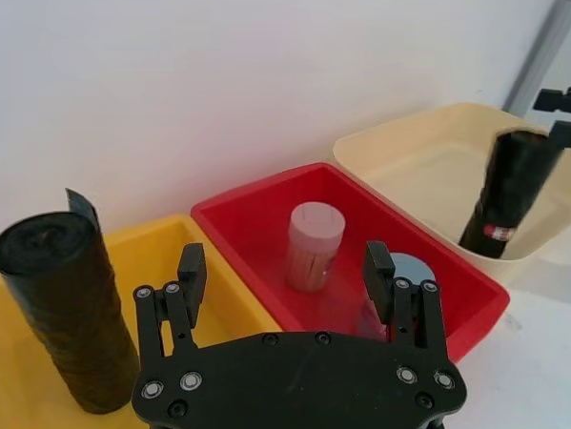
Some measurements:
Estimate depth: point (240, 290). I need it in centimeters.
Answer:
28.9 centimeters
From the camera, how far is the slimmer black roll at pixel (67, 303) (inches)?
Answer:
7.3 inches
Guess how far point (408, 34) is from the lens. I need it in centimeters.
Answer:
51.8 centimeters
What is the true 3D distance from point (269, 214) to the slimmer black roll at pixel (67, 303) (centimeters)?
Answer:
26.3 centimeters
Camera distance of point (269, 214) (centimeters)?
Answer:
42.8 centimeters
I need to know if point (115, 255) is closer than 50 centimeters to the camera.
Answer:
yes
